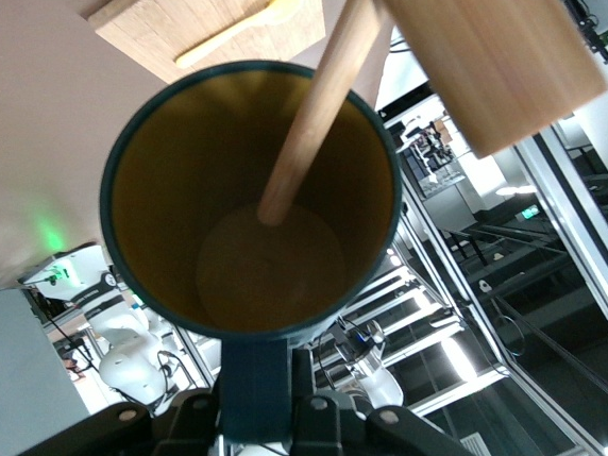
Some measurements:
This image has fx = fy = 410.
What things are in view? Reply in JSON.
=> ["mug", "wooden mallet", "wooden board", "wooden spoon", "robot arms", "gripper", "metal frame", "cables", "lights"]
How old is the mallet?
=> I can't tell the mallet's age from the photo.
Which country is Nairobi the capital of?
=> Nairobi is the capital of Kenya.
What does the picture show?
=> A robot's wrist camera looks into a mug with a dark rim and a brownish inside, with a wooden mallet's handle resting in it, a wooden board and spoon nearby, and white robot arms and metal framing in the background.
Of pixel x=135, y=340 and the point at x=317, y=102, which sits deeper in the scene? Reply in plain English.
=> Of pixel x=135, y=340 and the point at x=317, y=102, the camera is farther from pixel x=135, y=340.
